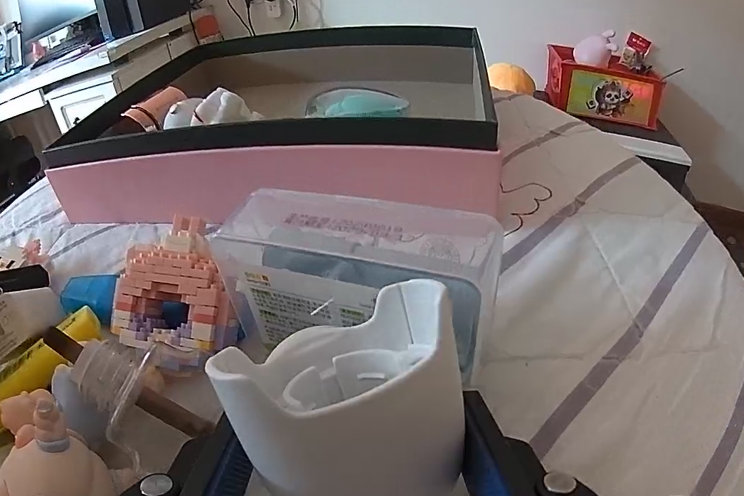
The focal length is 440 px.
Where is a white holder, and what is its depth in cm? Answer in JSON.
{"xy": [348, 421], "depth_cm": 8.0}
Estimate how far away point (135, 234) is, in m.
0.239
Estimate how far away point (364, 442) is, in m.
0.082
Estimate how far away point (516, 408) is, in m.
0.137
